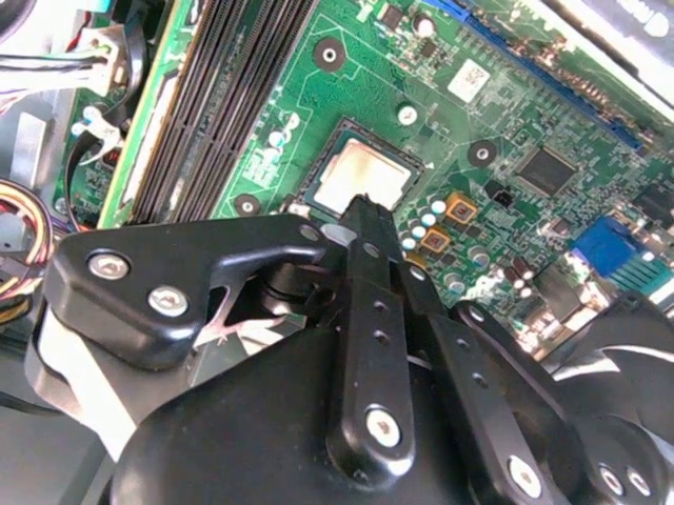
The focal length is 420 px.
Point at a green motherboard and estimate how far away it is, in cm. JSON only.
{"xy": [486, 142], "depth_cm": 17.6}
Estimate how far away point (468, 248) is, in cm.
20.5
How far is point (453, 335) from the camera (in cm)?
9.6
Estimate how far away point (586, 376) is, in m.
0.17
